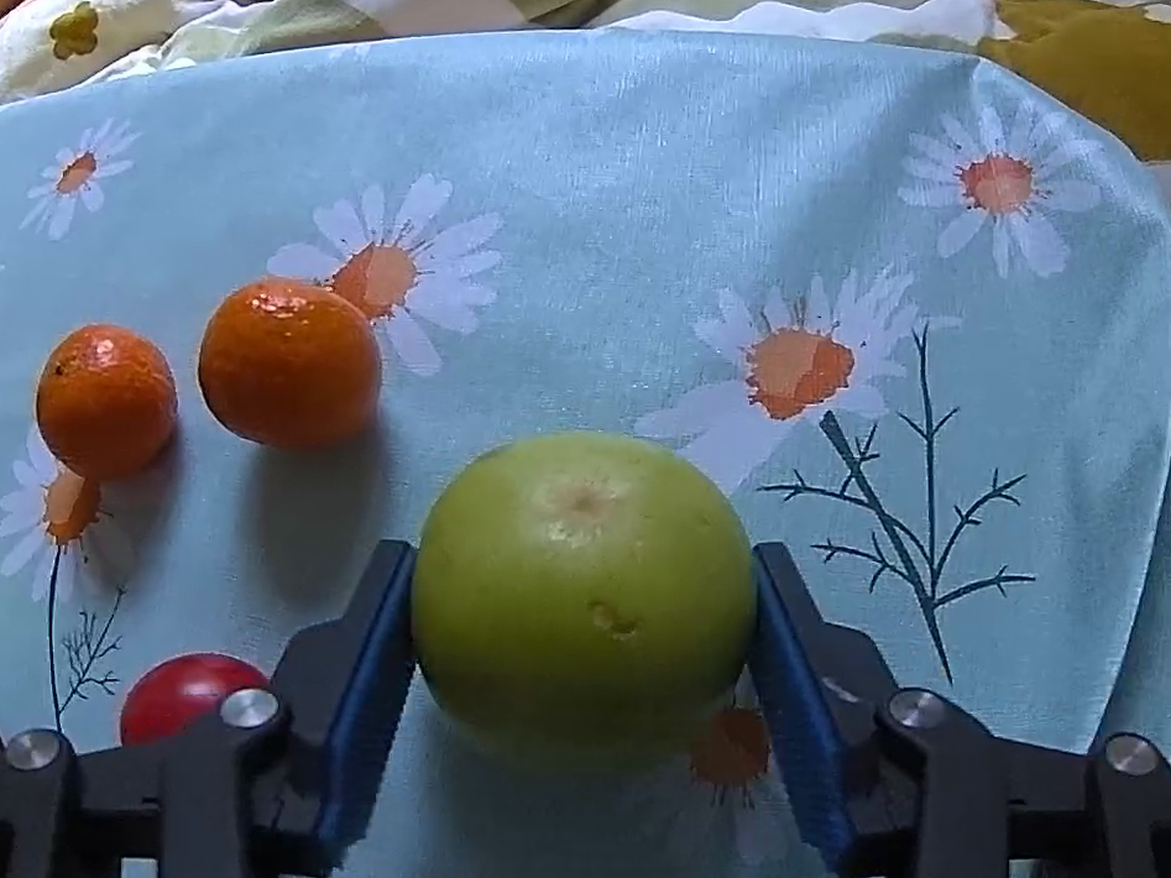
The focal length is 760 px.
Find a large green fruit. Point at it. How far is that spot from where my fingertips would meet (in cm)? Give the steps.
Where the fingertips would meet: pixel (582, 581), depth ~ 12.9 cm
Large green fruit: pixel (584, 600), depth ~ 8.8 cm
Forward = object depth - fingertip depth = 8.8 - 12.9 = -4.1 cm
Right of the fingertips ~ 0.0 cm
Down from the fingertips ~ -0.9 cm
Total distance = sqrt(forward**2 + right**2 + down**2) = sqrt((-4.1)**2 + 0.0**2 + (-0.9)**2) = 4.2 cm
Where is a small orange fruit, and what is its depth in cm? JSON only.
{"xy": [288, 366], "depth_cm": 13.5}
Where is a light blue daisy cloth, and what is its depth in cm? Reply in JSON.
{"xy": [885, 288], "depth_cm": 15.5}
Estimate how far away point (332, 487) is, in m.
0.15
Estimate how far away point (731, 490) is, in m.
0.14
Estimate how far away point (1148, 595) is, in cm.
9.7
